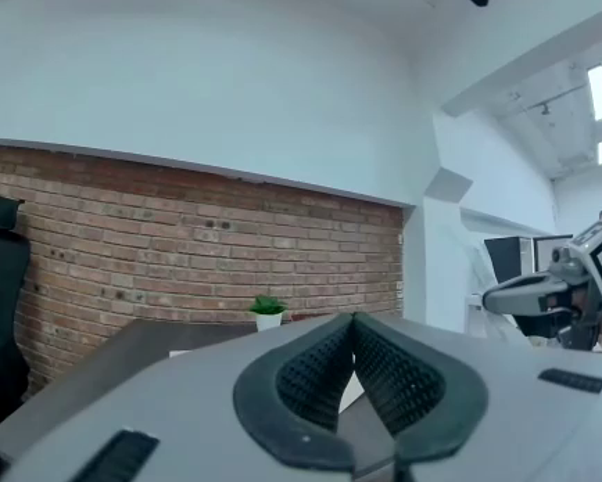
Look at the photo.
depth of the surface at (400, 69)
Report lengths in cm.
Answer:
approximately 125.6 centimeters
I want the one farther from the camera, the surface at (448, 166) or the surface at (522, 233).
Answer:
the surface at (522, 233)
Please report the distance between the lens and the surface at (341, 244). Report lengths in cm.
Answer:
approximately 116.0 centimeters
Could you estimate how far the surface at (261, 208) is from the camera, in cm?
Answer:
approximately 104.9 centimeters
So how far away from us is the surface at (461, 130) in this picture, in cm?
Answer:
approximately 110.2 centimeters
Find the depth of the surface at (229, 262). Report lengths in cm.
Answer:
approximately 99.2 centimeters
